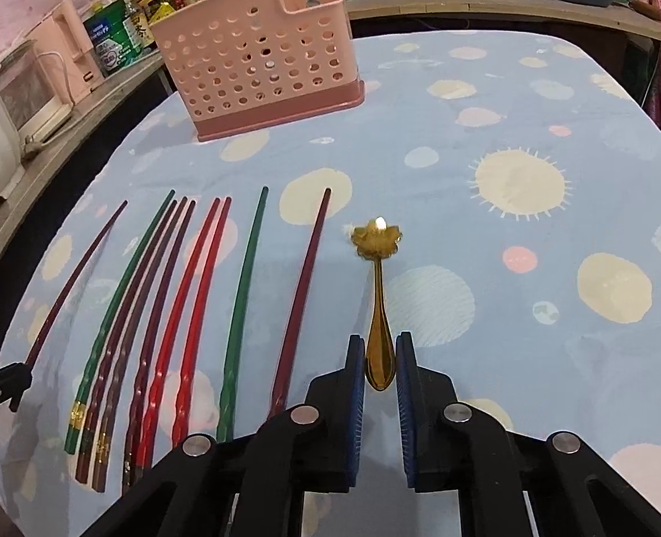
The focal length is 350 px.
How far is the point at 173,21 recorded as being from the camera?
240 mm

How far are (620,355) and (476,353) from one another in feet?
0.24

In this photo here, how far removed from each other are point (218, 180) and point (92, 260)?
0.490 ft

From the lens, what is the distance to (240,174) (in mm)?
283

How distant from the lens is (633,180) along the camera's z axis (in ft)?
0.57

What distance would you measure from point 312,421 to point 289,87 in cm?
30.2

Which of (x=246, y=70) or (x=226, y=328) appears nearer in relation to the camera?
(x=226, y=328)

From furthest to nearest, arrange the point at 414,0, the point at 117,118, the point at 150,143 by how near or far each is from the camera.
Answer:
the point at 117,118, the point at 414,0, the point at 150,143

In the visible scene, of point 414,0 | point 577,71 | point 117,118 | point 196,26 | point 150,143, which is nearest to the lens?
point 196,26

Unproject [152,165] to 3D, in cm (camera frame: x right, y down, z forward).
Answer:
(-20.9, -11.5, 35.8)

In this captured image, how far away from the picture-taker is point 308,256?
0.21 meters

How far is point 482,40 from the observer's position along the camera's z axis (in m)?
0.37

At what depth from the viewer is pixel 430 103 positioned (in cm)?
28.1

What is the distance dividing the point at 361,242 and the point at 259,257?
6.6 cm

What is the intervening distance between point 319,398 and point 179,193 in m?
0.27

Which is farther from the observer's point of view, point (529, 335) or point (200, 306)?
point (200, 306)

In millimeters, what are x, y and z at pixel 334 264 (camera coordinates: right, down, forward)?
(2, -2, 200)

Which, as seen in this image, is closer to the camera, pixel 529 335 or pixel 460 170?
pixel 529 335

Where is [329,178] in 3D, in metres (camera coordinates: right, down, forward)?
(-0.002, -0.064, 0.247)

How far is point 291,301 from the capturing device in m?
0.19

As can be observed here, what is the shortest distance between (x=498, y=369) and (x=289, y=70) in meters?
0.29

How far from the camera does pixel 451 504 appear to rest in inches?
4.41

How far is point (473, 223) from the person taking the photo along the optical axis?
0.19m
